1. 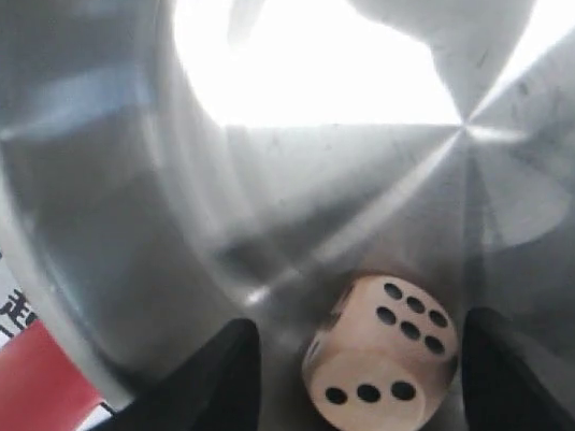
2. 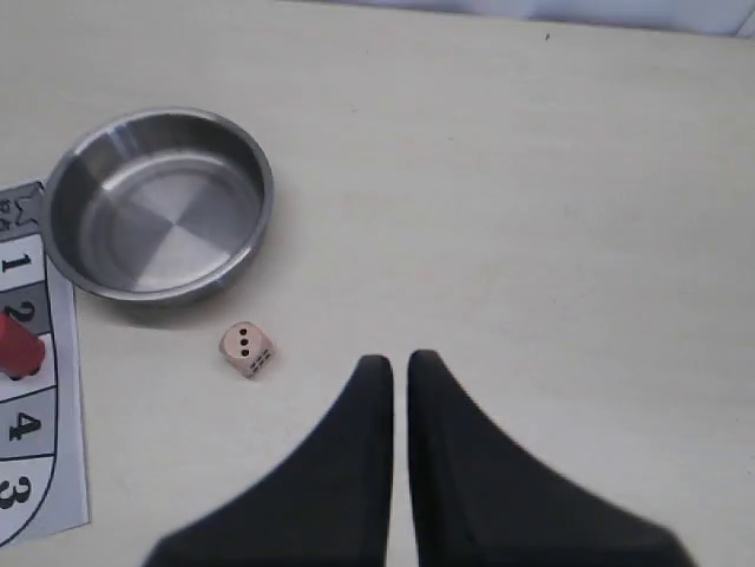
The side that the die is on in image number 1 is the right.
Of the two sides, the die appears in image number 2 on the left.
